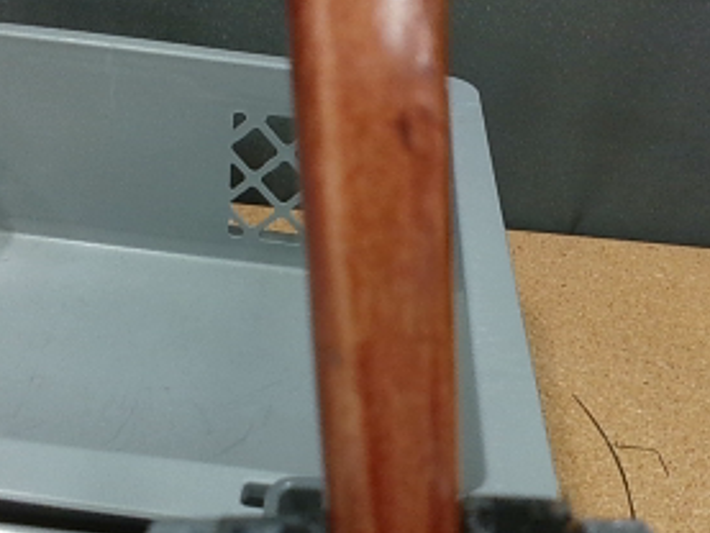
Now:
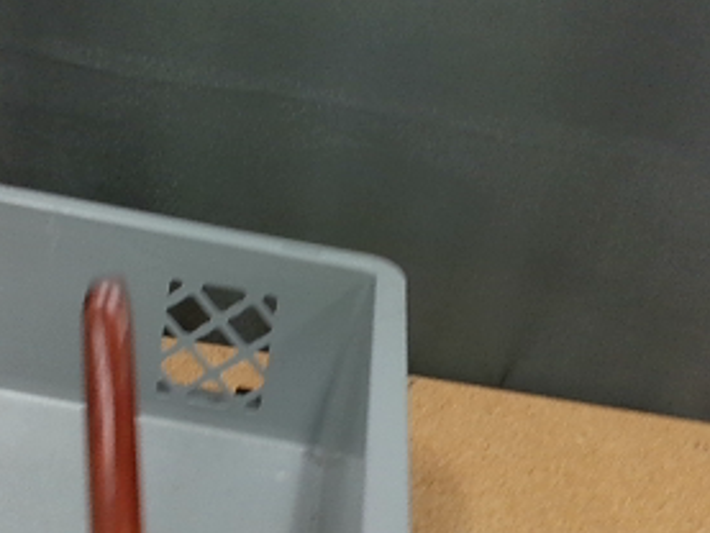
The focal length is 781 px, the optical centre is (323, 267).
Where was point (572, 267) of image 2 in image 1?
[646, 96]
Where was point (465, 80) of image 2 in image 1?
out of view
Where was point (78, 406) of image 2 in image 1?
[154, 252]
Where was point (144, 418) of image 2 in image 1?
[218, 260]
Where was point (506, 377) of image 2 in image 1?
[577, 224]
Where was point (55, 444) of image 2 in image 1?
[134, 284]
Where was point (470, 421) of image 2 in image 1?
[543, 264]
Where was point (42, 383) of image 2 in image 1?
[115, 231]
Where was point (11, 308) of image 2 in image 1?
[77, 155]
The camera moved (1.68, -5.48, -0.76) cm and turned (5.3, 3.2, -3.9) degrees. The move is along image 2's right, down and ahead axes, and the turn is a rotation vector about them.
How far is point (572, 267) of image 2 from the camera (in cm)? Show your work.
Same point in image 1: (646, 96)
Lens distortion: small
Without the rotation = (646, 96) rotated by (-5.3, -3.2, 3.9) degrees = (600, 193)
Shift in y = 193 - 267 = -74 px
Pixels from centre = 193 - 267 = -74 px
Depth = (focal length · move down - pixels from centre · move ahead) / shift = (781 · (-5.48) - (-74) · (-0.76)) / (-74) = (-4279.88 - 56.24) / (-74) = -4336.12 / (-74) = 58.6 cm
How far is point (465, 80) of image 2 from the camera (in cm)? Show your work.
Same point in image 1: out of view, so can't triangulate
Depth by eye ≈ 53.4 cm
